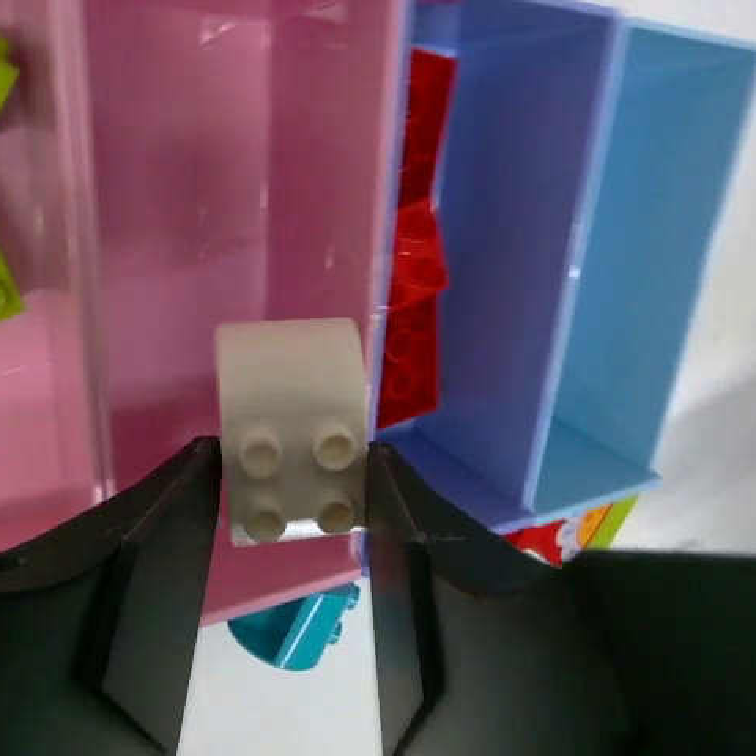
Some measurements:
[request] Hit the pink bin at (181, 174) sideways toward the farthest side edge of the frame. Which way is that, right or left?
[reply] Right.
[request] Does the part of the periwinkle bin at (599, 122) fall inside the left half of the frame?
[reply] No.
